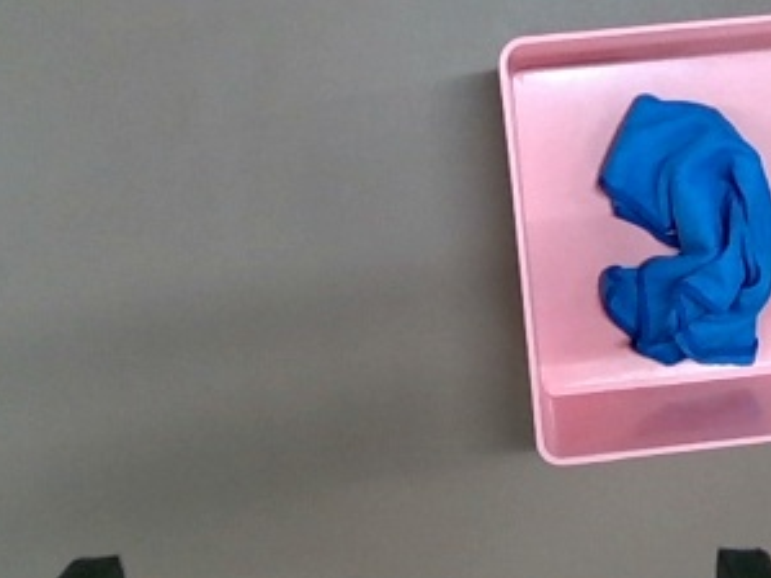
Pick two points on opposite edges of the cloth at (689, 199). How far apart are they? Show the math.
True span ≈ 15.9 cm
Edge pixels: (689, 104), (689, 357)
Span in the image = 357 − 104 = 253 px
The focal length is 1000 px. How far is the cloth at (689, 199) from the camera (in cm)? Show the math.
Distance = focal length × true span ÷ span in the image = 1000 × 15.9 ÷ 253 = 62.8 cm
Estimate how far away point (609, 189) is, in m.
0.634
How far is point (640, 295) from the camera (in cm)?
63.8
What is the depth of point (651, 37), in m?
0.583
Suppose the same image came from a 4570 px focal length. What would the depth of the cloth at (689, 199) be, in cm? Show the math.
Distance = focal length × true span ÷ span in the image = 4570 × 15.9 ÷ 253 = 287.2 cm
